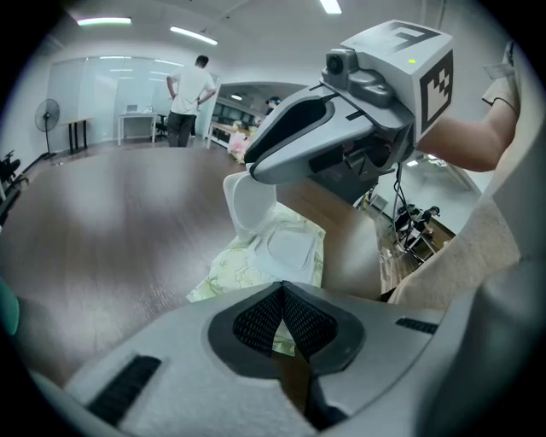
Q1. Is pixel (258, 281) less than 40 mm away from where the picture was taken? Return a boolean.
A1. false

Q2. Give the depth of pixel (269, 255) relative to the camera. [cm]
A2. It's about 11.8 cm away.

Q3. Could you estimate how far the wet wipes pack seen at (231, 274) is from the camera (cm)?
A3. The depth is 9.6 cm.

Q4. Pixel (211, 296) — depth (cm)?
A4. About 9.0 cm from the camera.

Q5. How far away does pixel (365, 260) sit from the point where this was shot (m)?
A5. Pixel (365, 260) sits about 0.292 m away.

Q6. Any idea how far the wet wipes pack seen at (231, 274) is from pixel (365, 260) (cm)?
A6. Somewhere around 33.9 cm.

